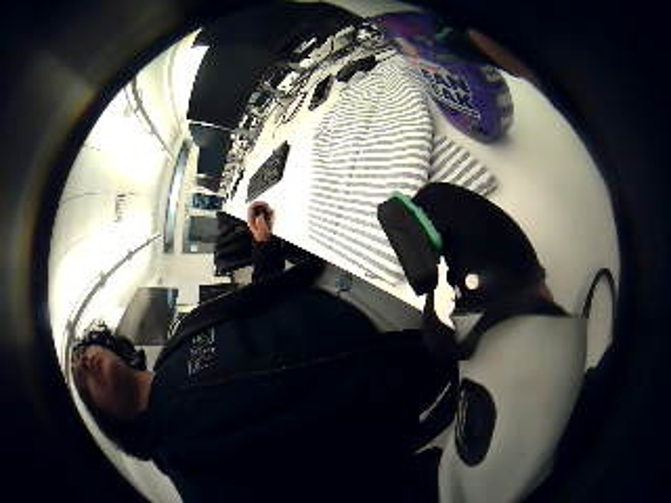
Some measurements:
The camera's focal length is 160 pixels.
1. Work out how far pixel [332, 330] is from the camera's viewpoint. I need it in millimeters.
Approx. 262 millimeters.
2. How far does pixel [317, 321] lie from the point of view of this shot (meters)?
Approx. 0.274 meters.
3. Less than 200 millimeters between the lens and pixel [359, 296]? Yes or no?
No.
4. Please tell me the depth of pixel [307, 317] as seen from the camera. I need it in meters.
Approx. 0.280 meters.
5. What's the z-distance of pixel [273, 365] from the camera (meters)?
Approx. 0.193 meters.
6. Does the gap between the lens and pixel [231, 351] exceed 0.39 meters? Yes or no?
No.
